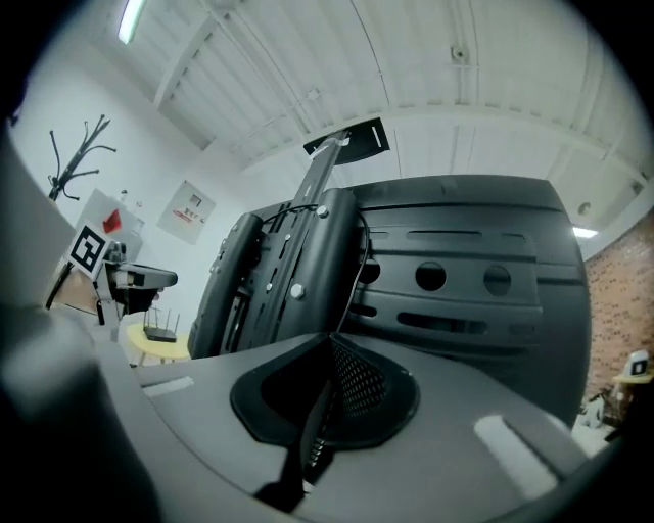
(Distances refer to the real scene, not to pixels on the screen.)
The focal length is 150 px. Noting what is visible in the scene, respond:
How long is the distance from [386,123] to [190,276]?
241.5 cm

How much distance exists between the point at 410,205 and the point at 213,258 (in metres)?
2.086

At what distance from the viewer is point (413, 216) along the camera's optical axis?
0.247 meters

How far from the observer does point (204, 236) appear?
4.917 ft

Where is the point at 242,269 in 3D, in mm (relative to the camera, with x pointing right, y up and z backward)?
(-174, -22, -281)

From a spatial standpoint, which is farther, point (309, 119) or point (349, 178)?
point (349, 178)

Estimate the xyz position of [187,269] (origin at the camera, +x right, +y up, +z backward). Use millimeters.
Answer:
(-1579, -125, -1341)

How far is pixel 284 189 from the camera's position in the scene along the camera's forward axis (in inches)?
89.68

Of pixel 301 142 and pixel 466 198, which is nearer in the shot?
pixel 466 198

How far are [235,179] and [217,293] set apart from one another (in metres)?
2.166

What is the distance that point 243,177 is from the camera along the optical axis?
1.856m

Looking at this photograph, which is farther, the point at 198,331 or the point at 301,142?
the point at 301,142

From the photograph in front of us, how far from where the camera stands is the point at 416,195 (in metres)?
0.275

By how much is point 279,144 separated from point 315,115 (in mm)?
586

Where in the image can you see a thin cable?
(365, 257)

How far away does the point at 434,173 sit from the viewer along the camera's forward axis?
1.335 meters

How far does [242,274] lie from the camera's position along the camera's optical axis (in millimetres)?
283

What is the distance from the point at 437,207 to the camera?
0.756 feet
